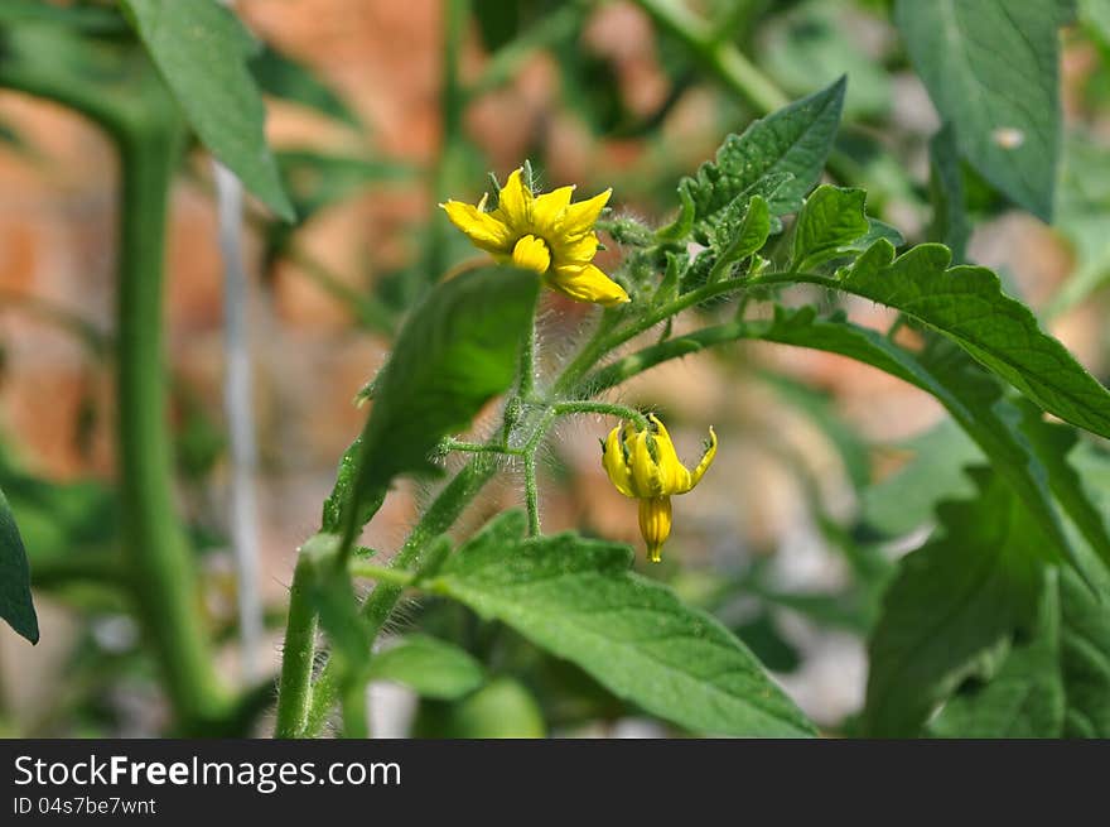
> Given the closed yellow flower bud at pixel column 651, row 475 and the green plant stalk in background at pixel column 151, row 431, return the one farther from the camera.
the green plant stalk in background
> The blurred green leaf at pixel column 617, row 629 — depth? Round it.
22 cm
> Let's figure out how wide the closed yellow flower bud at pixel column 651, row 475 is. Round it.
1 cm
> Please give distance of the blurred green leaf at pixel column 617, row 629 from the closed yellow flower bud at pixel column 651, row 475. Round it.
2 cm
